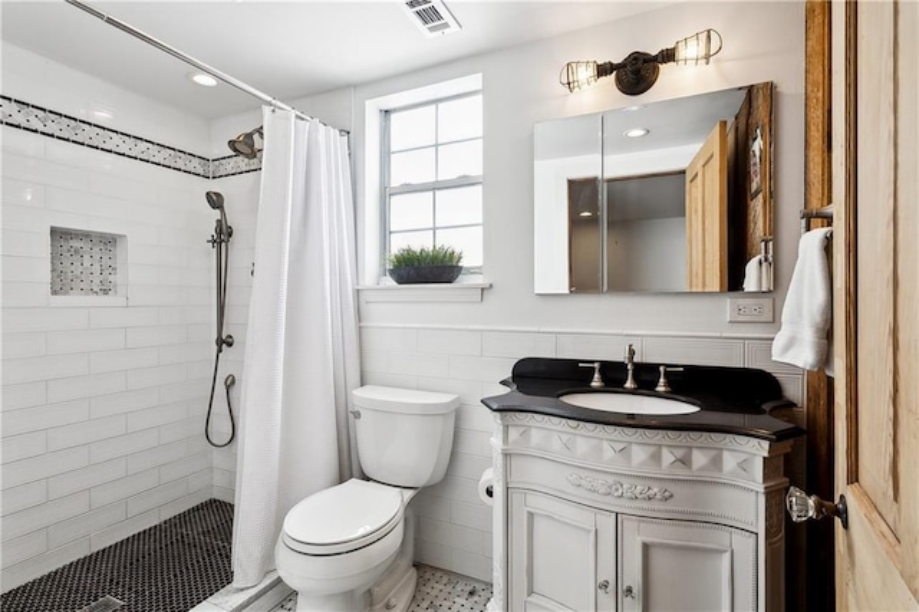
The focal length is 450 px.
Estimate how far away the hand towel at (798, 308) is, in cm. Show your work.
Edges: (814, 228), (808, 371)
True size ≈ 36.6 cm
Apparent size = √((814 - 808)² + (371 - 228)²) = 143 px
Depth = focal length × true size / apparent size = 450 × 36.6 / 143 = 115.2 cm
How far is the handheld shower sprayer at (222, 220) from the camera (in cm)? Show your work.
Edges: (214, 191), (221, 244)
True size ≈ 30.9 cm
Apparent size = √((221 - 214)² + (244 - 191)²) = 53 px
Depth = focal length × true size / apparent size = 450 × 30.9 / 53 = 262.4 cm
